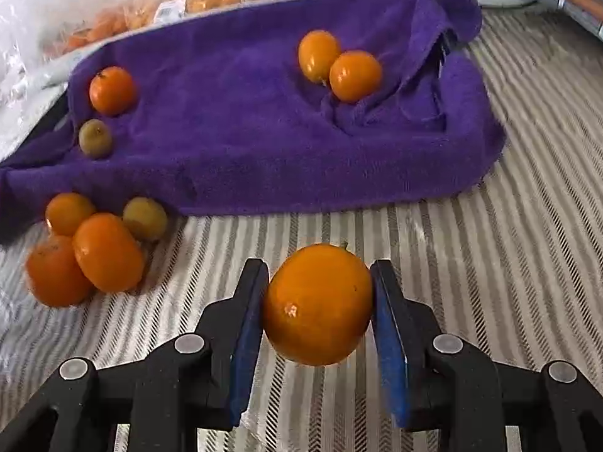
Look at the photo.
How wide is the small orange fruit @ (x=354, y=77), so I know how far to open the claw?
3.3 centimetres.
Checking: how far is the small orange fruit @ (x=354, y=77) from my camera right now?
22.9 centimetres.
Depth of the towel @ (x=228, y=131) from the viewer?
24.6 centimetres.
